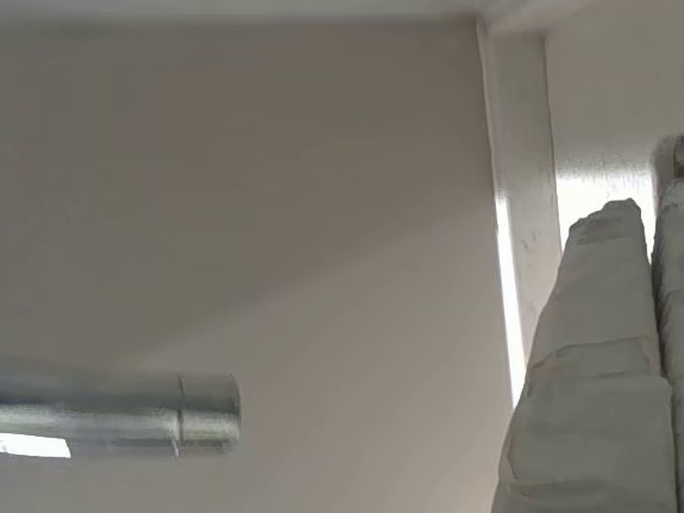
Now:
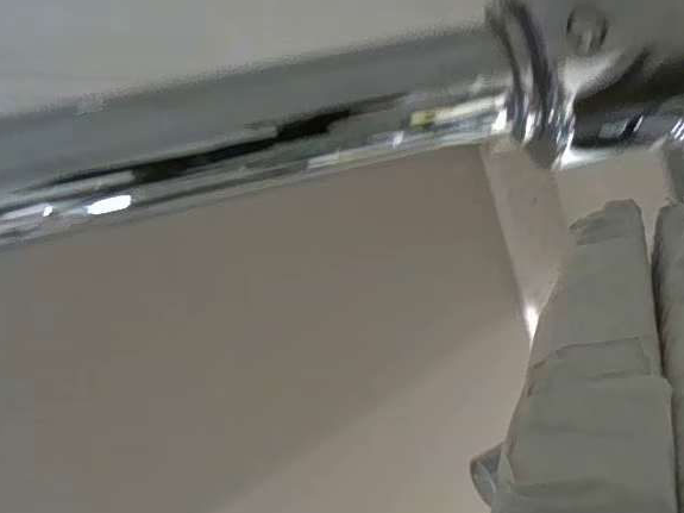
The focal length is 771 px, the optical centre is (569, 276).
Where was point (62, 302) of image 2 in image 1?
out of view
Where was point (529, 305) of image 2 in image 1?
[504, 199]
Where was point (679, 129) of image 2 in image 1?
out of view
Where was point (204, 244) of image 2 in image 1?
[168, 69]
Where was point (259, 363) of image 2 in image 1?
[212, 207]
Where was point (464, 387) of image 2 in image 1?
[421, 268]
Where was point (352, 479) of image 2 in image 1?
[294, 341]
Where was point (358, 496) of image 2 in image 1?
[297, 360]
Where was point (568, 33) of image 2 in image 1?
out of view
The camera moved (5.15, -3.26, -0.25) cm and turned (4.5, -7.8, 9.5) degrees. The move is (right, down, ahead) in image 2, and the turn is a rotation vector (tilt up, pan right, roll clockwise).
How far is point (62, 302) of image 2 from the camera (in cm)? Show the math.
In image 1: out of view, so can't triangulate
Depth ≈ 52.0 cm
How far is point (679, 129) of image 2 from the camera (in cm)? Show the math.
In image 1: out of view, so can't triangulate
Depth ≈ 16.7 cm
